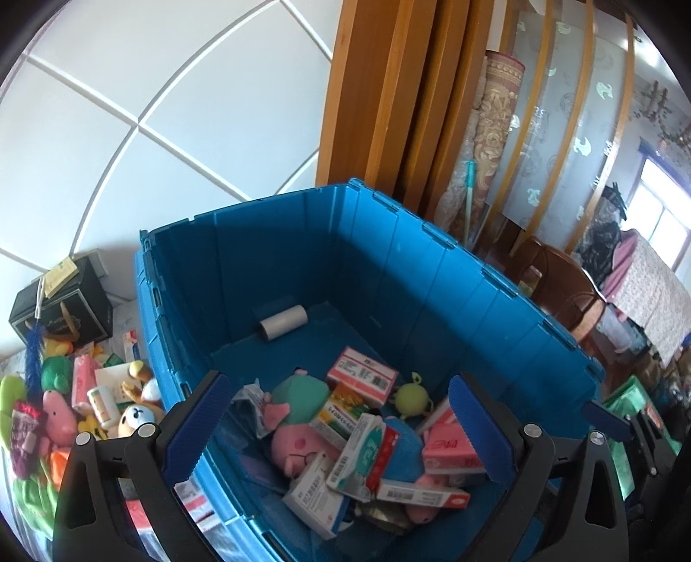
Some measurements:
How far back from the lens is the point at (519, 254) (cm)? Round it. 91 cm.
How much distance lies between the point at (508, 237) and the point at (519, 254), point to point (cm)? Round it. 49 cm.
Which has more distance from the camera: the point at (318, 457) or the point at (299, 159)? The point at (299, 159).
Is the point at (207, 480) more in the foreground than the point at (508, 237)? Yes.
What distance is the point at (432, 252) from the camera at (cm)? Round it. 42 cm.
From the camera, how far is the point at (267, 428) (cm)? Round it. 39 cm.
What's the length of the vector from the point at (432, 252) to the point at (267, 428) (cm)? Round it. 40 cm.
